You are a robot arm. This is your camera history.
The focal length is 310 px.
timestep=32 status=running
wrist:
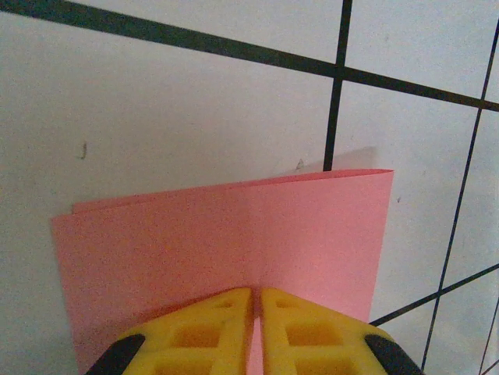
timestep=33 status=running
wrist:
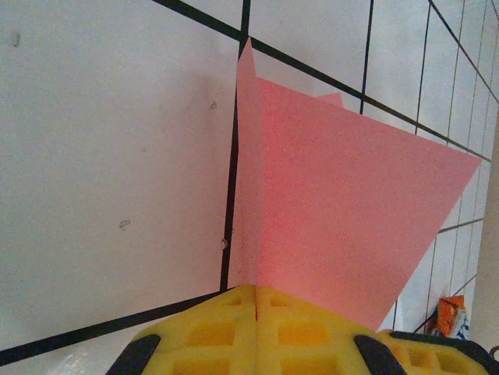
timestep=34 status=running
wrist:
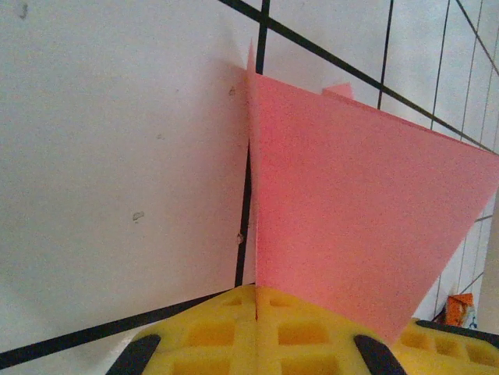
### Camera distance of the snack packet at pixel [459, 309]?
0.354 m

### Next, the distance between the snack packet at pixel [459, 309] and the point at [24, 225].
0.431 m

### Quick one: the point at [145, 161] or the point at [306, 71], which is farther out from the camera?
the point at [306, 71]

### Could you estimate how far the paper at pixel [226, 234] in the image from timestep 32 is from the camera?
0.080 m

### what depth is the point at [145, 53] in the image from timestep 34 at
0.082 m

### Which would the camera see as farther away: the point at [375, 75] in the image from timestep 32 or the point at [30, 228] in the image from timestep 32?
the point at [375, 75] in the image from timestep 32

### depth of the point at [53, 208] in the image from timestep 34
0.071 m

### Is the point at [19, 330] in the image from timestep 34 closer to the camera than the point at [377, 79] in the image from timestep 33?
yes

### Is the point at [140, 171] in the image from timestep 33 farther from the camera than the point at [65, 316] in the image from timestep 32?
yes

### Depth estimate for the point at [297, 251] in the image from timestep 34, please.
0.134 m

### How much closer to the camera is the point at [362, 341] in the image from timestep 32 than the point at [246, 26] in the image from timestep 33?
0.056 m

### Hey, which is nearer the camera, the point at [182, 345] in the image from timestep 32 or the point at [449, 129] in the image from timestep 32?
the point at [182, 345] in the image from timestep 32

